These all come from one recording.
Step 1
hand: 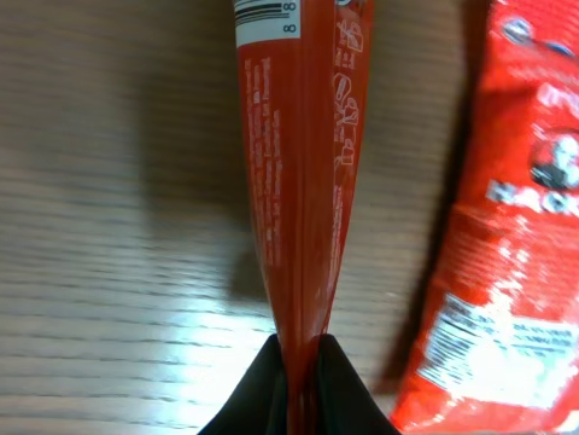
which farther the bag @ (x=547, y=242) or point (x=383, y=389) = point (x=383, y=389)
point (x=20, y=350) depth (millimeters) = 125
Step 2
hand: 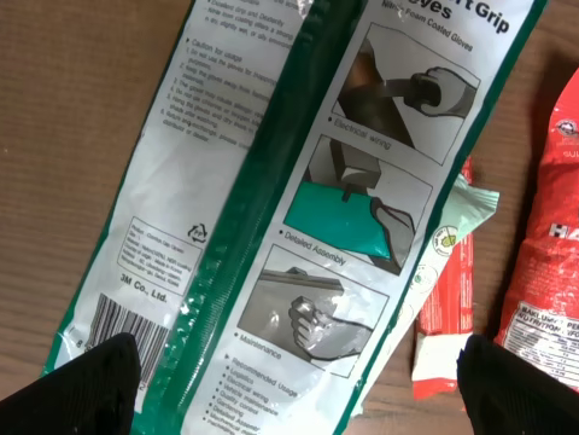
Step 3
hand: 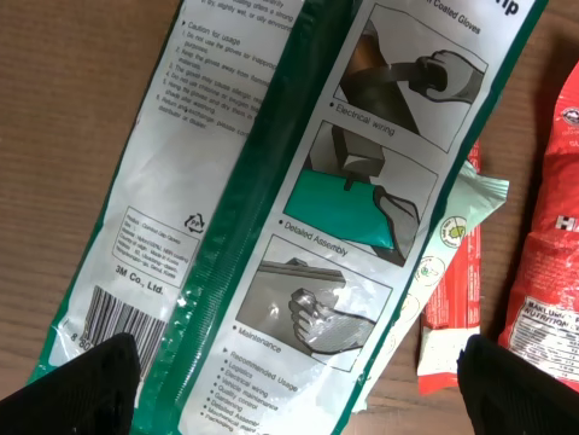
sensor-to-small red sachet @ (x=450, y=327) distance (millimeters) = 182
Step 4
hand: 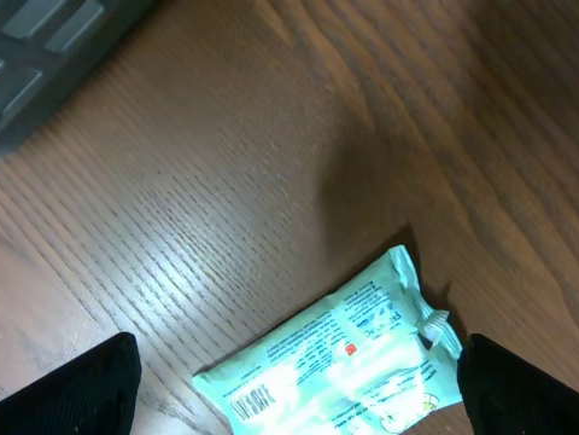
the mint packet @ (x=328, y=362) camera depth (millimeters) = 194
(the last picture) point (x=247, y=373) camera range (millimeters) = 202
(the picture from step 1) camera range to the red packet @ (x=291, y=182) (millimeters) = 78
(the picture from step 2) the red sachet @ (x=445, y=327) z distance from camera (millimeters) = 186
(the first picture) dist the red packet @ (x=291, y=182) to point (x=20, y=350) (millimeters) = 110
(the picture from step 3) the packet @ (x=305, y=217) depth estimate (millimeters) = 150
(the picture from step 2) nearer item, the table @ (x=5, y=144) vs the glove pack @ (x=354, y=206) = glove pack
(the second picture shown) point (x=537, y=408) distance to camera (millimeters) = 66
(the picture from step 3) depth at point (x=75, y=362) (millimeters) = 76
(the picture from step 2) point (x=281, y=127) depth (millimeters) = 151
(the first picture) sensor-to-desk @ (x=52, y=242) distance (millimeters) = 119
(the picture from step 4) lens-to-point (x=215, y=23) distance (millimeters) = 201
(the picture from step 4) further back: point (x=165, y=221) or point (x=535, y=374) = point (x=165, y=221)
